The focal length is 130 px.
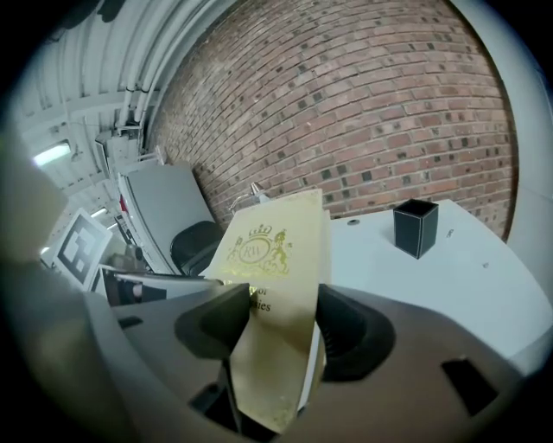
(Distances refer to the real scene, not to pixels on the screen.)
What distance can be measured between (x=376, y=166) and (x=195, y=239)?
1121mm

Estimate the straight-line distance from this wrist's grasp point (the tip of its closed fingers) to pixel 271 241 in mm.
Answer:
36

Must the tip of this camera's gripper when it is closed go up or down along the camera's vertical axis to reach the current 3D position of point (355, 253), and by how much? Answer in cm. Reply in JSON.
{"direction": "down", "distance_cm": 4.4}

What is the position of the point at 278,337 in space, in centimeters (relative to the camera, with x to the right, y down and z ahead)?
(-0.2, 8.3, 7.4)

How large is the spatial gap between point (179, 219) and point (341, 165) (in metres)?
1.043

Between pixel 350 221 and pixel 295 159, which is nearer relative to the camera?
pixel 350 221

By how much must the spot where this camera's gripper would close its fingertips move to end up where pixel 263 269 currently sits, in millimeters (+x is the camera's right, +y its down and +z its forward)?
(-8, -11, 2)

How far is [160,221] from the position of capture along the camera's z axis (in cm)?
66.6

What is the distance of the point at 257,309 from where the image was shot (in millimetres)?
92

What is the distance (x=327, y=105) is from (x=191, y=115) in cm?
102.8

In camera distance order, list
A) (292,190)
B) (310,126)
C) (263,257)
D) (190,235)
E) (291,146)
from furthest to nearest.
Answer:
1. (190,235)
2. (292,190)
3. (291,146)
4. (310,126)
5. (263,257)

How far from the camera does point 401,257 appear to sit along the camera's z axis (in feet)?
0.855

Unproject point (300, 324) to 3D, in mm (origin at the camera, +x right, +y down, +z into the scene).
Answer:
(12, 70, 74)

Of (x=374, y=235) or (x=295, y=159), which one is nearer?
(x=374, y=235)

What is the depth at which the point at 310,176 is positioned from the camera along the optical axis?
61.3 centimetres

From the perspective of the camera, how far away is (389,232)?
1.200ft

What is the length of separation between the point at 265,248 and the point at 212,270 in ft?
0.238

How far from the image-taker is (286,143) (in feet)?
1.923

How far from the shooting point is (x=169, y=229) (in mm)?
712

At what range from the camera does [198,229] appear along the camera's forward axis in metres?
0.841

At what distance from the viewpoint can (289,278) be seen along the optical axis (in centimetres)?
9.6

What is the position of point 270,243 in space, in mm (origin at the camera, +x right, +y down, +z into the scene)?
(-11, 21, 118)

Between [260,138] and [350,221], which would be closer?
[350,221]

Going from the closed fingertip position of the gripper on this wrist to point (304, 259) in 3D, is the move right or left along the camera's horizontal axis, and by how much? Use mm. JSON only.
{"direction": "right", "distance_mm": 25}

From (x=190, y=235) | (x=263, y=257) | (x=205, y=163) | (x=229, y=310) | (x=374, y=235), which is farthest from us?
(x=205, y=163)

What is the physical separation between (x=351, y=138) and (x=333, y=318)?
62.1 cm

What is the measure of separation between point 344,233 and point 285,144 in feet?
1.616
